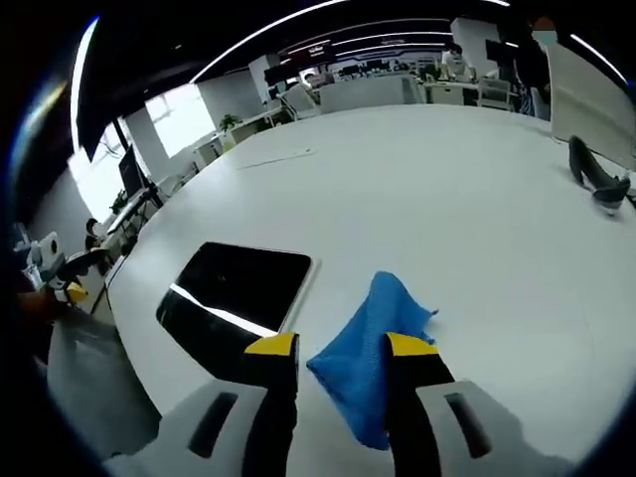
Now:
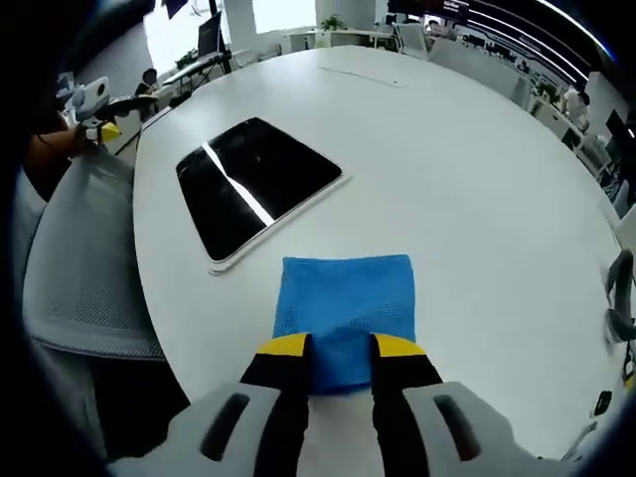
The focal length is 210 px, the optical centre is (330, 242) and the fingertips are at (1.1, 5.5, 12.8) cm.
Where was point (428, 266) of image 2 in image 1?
[425, 284]
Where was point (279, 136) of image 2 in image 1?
[233, 250]
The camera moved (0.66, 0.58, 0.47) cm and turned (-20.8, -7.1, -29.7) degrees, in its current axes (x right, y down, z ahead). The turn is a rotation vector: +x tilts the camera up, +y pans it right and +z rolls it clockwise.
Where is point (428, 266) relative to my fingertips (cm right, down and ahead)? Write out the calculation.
Same point in image 1: (425, 284)
Lens distortion: small
Corrected for the turn = (425, 284) rotated by (20.8, 7.1, 29.7) degrees = (437, 259)
Disparity in x = 437 - 428 = 9 px, too small to triangulate
Depth ≈ 16.3 cm
Right of the camera ≈ 8.3 cm
Down from the camera ≈ 2.1 cm
Offset = (right, down, depth) - fingertips = (8.3, 2.1, 16.3) - (1.1, 5.5, 12.8) = (7.2, -3.4, 3.5) cm
Would closing now pinch that exact spot? no
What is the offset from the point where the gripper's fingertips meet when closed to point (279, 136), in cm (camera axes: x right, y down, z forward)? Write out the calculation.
Same point in image 1: (233, 250)
Lens distortion: too large to triangulate
Depth ≈ 25.2 cm
Right of the camera ≈ -6.9 cm
Down from the camera ≈ -14.2 cm
Offset = (right, down, depth) - fingertips = (-6.9, -14.2, 25.2) - (1.1, 5.5, 12.8) = (-8.0, -19.7, 12.4) cm
Would closing now pinch that exact spot? no
